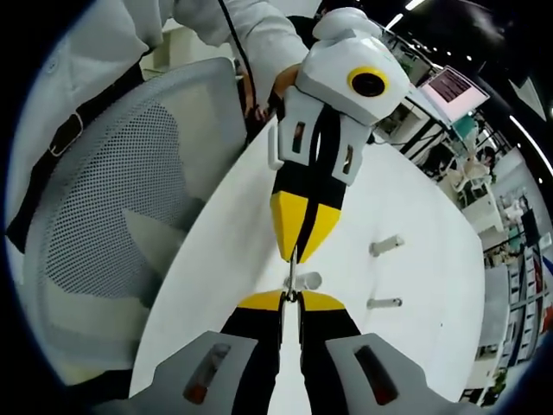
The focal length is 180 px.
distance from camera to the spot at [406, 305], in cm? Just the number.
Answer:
26.2
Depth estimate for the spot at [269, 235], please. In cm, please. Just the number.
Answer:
24.8
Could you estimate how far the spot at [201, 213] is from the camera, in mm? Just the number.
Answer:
232
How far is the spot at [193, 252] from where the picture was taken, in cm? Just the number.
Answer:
20.7
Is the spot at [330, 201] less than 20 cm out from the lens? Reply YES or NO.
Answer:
YES.
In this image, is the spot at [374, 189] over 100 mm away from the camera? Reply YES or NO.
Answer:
YES.
